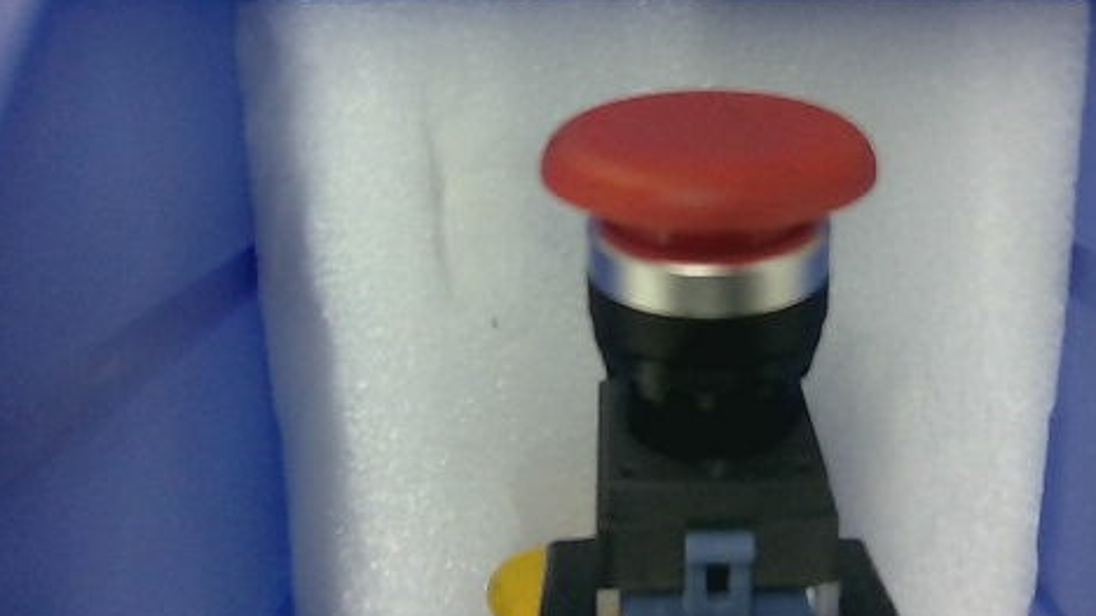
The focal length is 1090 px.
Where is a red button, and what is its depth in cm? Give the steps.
Location: (703, 174)
Endpoints: (544, 174), (874, 174)
Apparent size = 874 - 544 = 330 px
Physical size ≈ 4.1 cm
Distance = focal length · physical size / apparent size = 1090 · 4.1 / 330 = 13.5 cm
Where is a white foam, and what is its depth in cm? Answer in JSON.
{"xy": [434, 357], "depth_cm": 23.2}
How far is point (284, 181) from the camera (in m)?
0.226
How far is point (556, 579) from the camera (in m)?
0.144
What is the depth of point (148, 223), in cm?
18.6
